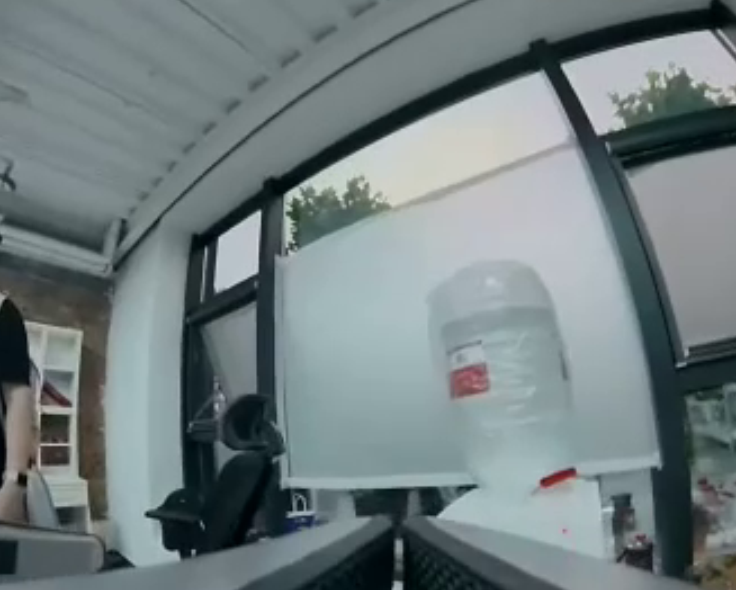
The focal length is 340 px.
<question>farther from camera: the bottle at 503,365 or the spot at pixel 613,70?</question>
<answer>The more distant is the spot at pixel 613,70.</answer>
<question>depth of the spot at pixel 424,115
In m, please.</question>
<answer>1.719 m, roughly.</answer>
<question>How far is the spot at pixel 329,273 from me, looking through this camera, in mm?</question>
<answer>1785 mm from the camera.</answer>
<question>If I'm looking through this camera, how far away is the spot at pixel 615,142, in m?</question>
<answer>The camera is 1.042 m from the spot at pixel 615,142.</answer>
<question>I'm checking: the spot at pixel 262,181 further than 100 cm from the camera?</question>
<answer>Yep.</answer>
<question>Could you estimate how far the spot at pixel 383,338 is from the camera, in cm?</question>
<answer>148.7 cm or so.</answer>
